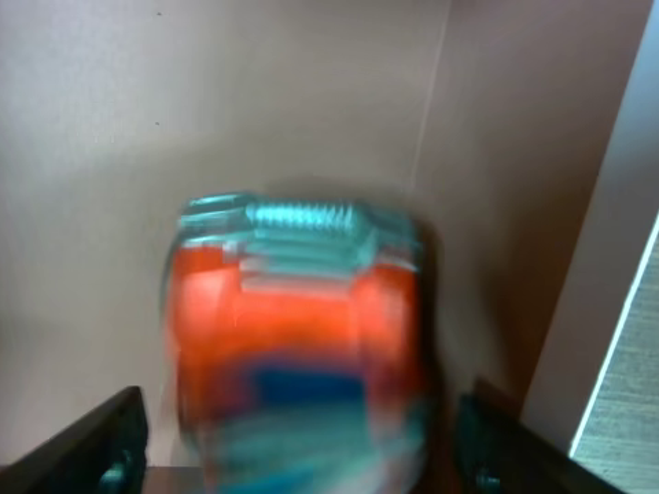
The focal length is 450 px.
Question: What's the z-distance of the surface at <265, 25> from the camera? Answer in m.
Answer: about 0.134 m

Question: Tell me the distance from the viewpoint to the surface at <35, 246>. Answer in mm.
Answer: about 139 mm

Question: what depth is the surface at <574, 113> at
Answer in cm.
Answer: about 8.5 cm

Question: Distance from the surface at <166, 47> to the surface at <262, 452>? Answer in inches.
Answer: about 4.6 in

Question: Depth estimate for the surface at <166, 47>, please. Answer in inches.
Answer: about 5.1 in

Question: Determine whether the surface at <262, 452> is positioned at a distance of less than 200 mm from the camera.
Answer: yep

